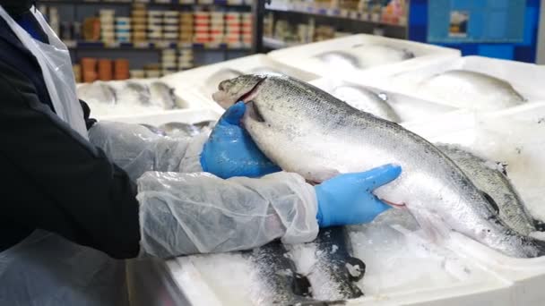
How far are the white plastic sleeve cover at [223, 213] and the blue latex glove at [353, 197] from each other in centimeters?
23 centimetres

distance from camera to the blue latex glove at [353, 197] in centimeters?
169 centimetres

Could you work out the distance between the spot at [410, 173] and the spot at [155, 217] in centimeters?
47 centimetres

